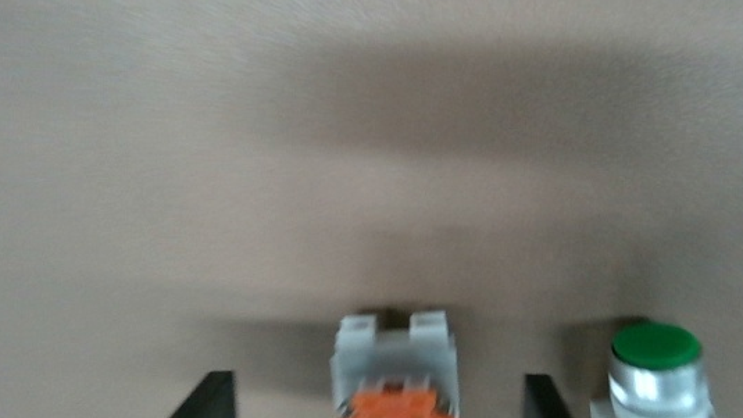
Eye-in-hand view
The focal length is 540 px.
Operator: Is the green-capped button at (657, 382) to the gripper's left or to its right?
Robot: In the photo, the green-capped button at (657, 382) is found to the right of the gripper.
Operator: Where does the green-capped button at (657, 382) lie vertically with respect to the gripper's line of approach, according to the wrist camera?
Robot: In the wrist camera image, the vertical offset of the green-capped button at (657, 382) from the gripper's pointing line is 1.2 centimeters up.
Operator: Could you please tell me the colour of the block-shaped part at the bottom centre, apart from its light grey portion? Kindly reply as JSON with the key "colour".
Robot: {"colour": "orange"}
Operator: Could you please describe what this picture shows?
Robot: A slightly blurry close view of a plain beige-brown surface with soft shadows, with a grey and orange block-shaped part and a silver object with a green cap near the bottom edge, and dark gripper tips on either side of the block-shaped part.
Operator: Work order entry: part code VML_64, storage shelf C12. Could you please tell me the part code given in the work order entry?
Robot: VML_64
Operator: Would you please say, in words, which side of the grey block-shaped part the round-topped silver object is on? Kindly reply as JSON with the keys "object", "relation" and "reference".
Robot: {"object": "round-topped silver object", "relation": "to the right of", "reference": "grey block-shaped part"}
